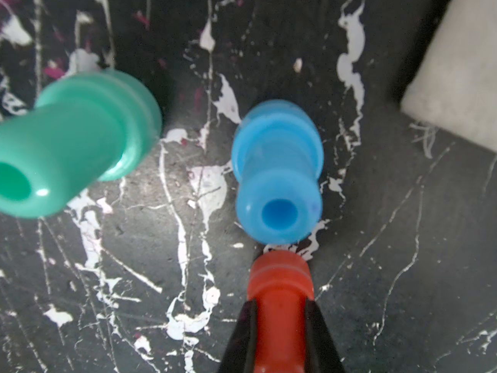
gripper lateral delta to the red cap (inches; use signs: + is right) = -0.1
